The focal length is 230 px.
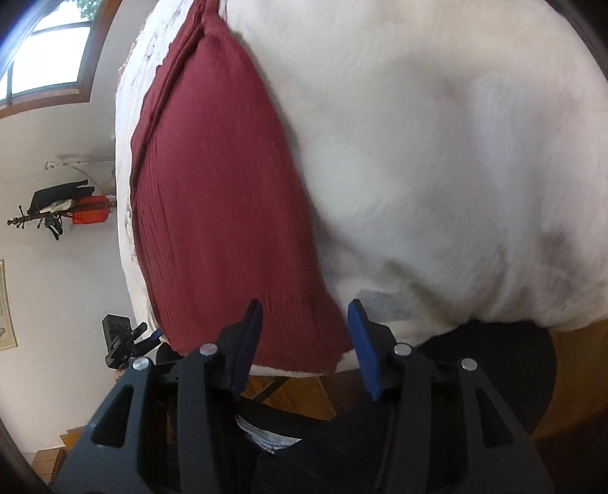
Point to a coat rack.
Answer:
(57,212)

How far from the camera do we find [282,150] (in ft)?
0.43

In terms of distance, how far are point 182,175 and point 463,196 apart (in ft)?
0.87

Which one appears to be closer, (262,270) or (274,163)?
(274,163)

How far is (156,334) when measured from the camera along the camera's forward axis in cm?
45.0

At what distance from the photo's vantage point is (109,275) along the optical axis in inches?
69.01

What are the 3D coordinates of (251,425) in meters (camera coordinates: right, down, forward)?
(-0.110, 0.355, 0.371)

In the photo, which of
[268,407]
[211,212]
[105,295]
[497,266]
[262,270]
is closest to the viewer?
[497,266]

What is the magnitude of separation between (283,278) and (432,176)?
107 mm

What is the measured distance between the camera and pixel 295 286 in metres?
0.15

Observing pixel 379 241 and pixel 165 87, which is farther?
pixel 165 87

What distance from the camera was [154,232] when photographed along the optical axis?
0.36m

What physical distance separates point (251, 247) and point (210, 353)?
4.09 inches

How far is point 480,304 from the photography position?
8.6 cm

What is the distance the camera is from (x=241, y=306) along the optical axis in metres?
0.20

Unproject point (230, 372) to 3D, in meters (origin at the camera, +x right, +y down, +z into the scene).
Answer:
(-0.025, 0.041, 0.067)

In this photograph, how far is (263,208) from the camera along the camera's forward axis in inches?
5.99

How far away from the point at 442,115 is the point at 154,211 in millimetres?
421
